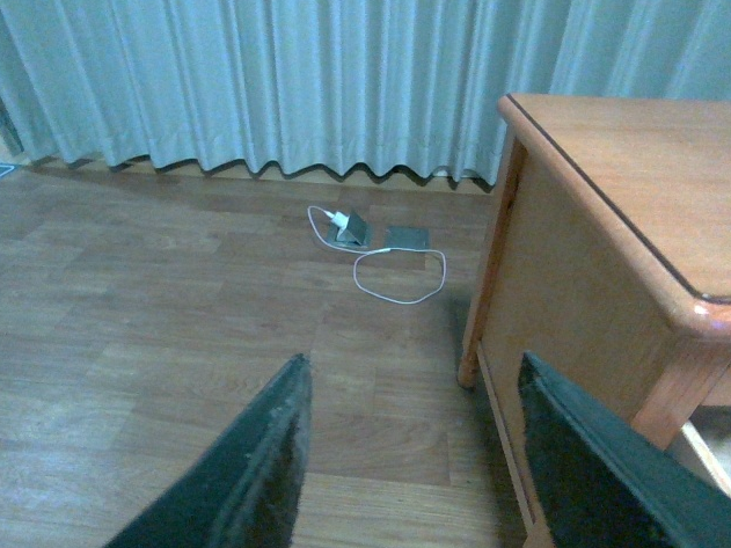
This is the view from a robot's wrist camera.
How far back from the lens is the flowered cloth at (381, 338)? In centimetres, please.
not visible

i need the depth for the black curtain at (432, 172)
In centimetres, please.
no black curtain in this image

